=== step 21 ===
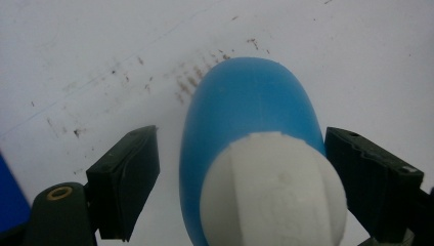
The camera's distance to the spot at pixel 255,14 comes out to 9.5 in.
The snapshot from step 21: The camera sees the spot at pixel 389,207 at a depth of 2.7 in.
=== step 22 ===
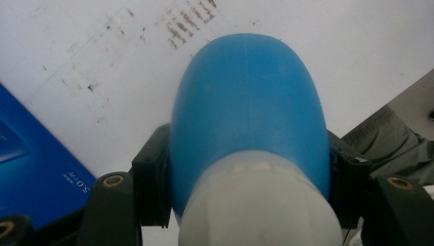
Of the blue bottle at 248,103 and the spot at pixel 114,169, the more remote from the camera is the spot at pixel 114,169.
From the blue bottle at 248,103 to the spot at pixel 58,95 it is 11.4 in.
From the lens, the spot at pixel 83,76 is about 10.7 in away.
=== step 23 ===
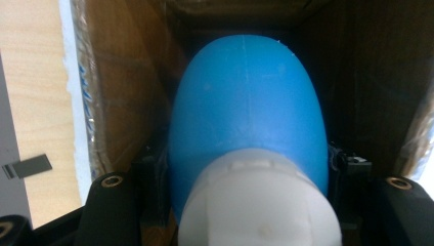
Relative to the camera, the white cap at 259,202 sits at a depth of 2.0 in.
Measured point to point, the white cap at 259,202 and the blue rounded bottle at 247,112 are 1.2 in apart.
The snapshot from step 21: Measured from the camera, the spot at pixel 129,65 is 9.5 in away.
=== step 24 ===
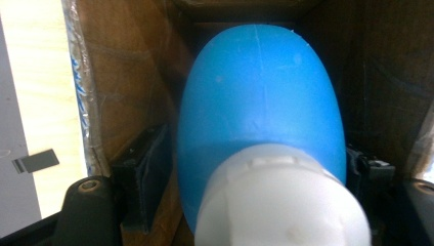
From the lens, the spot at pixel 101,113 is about 2.8 in away.
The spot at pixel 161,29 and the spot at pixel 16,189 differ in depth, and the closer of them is the spot at pixel 161,29.
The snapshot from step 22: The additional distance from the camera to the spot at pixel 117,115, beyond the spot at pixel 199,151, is 8.2 in.
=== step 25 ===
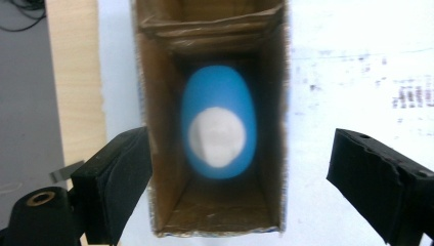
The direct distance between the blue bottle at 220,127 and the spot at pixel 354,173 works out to 2.6 in.
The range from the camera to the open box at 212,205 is 8.4 in.
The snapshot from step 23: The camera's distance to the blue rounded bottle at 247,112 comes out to 2.9 in.
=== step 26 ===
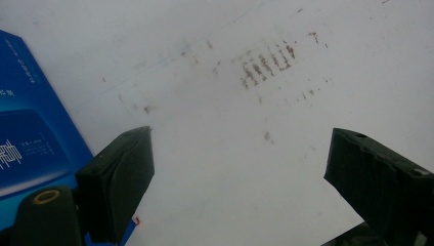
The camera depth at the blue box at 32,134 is 7.3 in.
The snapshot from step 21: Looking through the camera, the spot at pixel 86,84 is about 9.4 in away.
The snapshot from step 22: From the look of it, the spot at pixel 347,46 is 10.7 in from the camera.
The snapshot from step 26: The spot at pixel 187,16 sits 9.8 in from the camera.
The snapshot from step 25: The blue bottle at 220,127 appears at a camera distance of 4.8 in.
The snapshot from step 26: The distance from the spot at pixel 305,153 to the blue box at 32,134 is 11.0 in.
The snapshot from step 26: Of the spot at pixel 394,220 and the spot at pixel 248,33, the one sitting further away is the spot at pixel 248,33.
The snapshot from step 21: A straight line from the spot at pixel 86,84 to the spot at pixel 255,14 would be 7.8 in long.
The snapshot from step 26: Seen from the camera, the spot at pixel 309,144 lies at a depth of 10.7 in.
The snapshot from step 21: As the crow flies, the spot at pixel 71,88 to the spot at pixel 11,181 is 4.4 in.
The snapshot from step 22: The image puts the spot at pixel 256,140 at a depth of 2.8 in.
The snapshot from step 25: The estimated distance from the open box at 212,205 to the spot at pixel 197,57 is 6.7 in.
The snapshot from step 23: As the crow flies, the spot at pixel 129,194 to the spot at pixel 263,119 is 1.8 in.
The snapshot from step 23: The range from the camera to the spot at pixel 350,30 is 3.9 in.
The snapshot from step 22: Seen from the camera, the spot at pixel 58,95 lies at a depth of 10.9 in.
